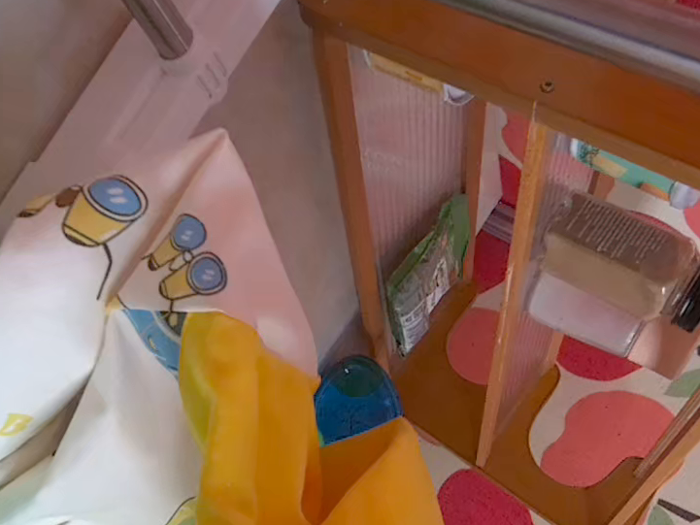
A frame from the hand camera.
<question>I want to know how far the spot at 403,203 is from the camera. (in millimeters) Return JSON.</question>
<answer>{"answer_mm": 598}</answer>
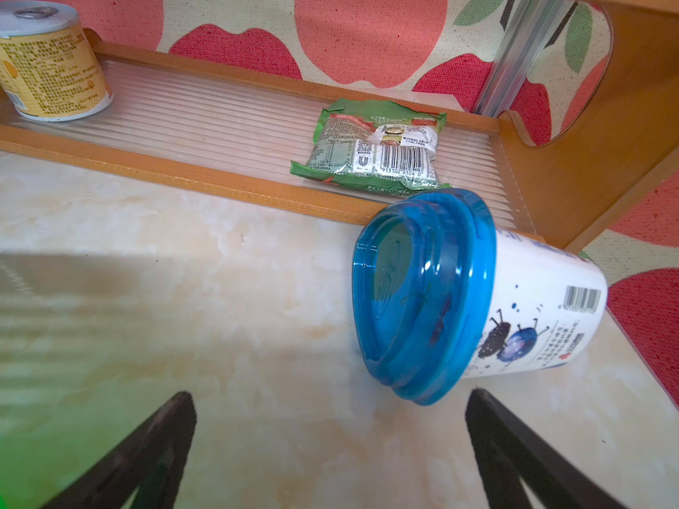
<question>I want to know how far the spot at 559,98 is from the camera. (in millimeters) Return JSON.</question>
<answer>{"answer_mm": 323}</answer>
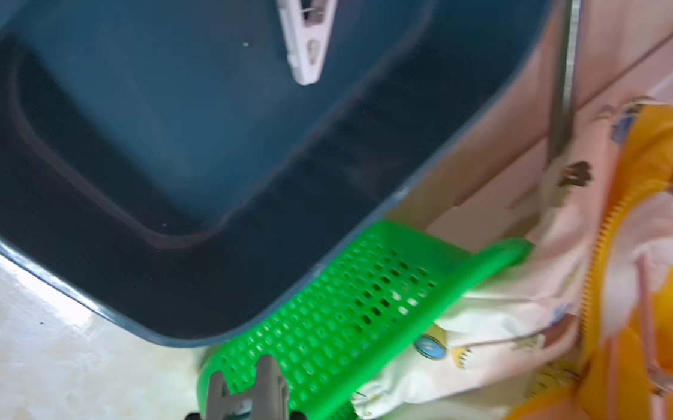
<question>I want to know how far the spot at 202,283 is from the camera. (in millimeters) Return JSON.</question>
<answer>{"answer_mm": 206}</answer>
